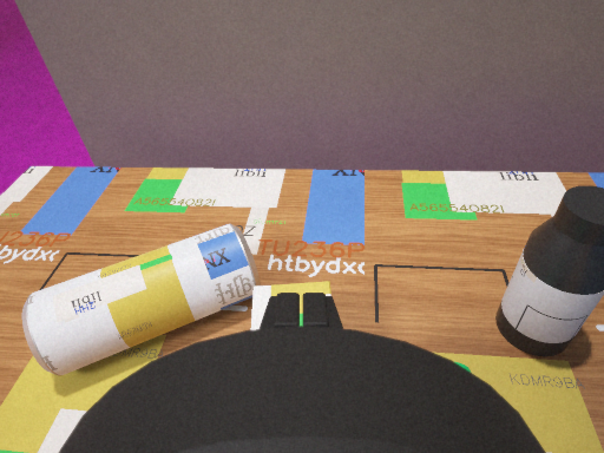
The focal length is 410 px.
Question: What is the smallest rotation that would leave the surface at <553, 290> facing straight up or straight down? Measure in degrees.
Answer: Approximately 89 deg.

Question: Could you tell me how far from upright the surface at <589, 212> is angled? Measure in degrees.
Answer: Approximately 90 deg.

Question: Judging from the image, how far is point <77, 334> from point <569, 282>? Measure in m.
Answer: Approximately 0.26 m.

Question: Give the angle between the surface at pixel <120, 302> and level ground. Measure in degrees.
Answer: Approximately 39 deg.

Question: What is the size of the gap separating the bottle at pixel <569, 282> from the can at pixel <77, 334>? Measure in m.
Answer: Approximately 0.15 m.

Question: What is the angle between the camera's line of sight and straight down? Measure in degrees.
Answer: Approximately 47 deg.

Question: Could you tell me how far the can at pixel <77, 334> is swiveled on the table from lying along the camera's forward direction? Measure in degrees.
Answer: Approximately 68 deg.

